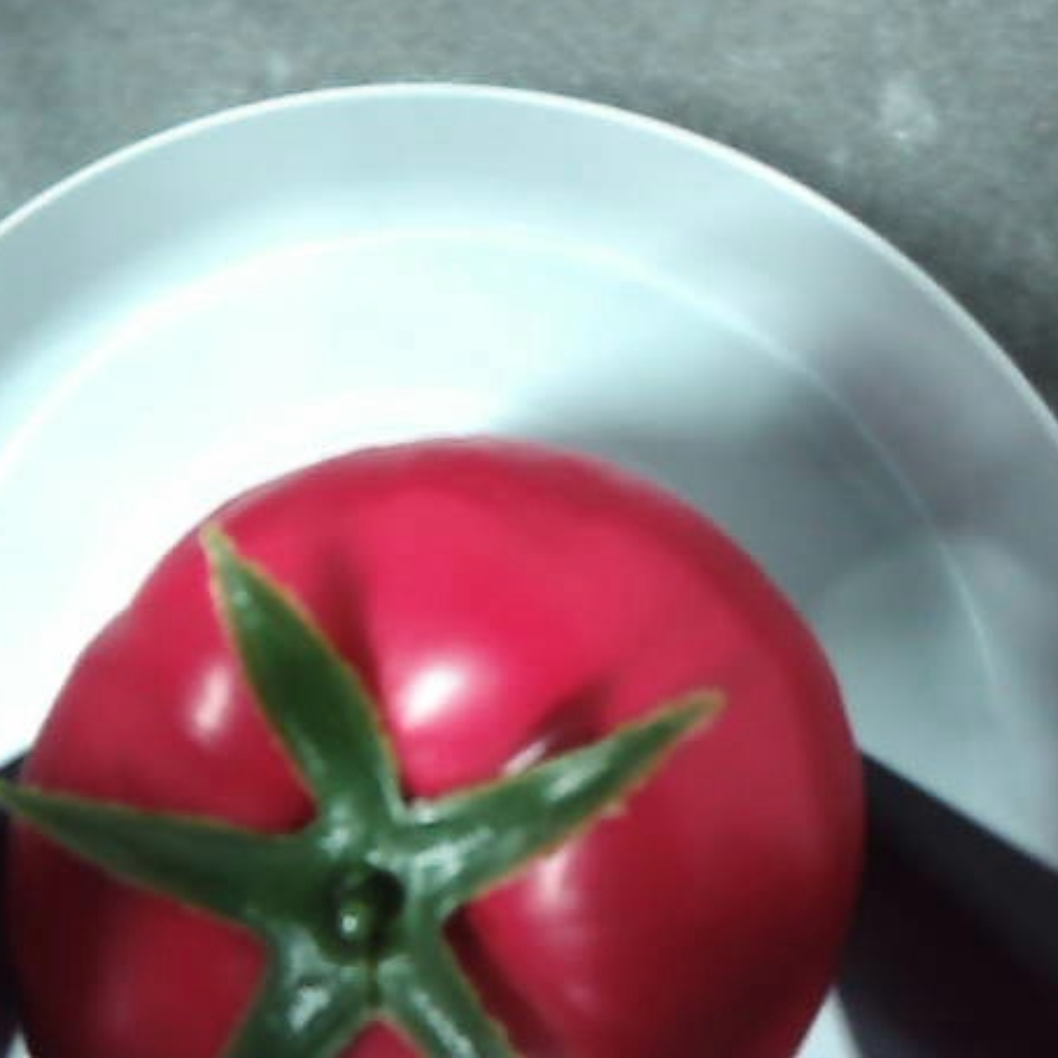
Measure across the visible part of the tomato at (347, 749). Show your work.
Physical span ≈ 6.3 cm
Edge pixels: (36, 749), (854, 749)
Span in the image = 854 − 36 = 818 px
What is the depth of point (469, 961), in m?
0.067
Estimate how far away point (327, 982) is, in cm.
6.4
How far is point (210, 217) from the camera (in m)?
0.146
